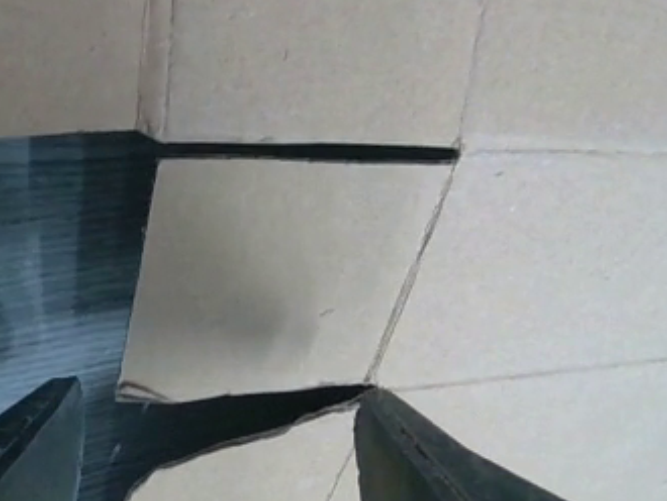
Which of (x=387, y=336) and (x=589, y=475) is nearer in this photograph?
(x=387, y=336)

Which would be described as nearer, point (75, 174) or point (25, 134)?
point (25, 134)

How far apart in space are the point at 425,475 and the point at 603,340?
0.444 ft

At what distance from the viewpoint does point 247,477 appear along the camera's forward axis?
0.189m

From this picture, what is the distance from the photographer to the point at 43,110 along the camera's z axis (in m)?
0.114

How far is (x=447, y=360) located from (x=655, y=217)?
0.197 ft

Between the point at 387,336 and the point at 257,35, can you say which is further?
the point at 387,336

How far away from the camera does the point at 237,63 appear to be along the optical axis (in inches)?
4.95

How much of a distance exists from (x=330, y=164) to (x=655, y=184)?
88 millimetres

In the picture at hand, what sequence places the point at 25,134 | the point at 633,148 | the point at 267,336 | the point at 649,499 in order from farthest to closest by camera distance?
1. the point at 649,499
2. the point at 633,148
3. the point at 267,336
4. the point at 25,134

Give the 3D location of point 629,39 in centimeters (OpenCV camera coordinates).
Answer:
(5.7, -4.1, 16.6)

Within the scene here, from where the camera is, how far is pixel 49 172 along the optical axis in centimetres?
13.7

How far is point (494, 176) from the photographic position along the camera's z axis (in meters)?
0.166

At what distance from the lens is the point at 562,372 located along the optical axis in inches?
8.64

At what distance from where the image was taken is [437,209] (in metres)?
0.164

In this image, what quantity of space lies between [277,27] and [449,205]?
2.23 inches

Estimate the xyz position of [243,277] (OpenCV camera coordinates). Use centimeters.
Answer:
(-1.7, 0.5, 15.0)

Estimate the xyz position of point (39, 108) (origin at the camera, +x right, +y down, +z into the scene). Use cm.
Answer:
(-4.4, -2.1, 11.4)

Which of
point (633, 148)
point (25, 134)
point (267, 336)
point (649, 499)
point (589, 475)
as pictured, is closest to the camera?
point (25, 134)

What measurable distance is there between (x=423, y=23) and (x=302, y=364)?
74mm

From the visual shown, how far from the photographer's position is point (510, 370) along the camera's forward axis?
20.8 cm

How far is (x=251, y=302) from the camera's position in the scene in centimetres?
15.4

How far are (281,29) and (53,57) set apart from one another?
0.036m
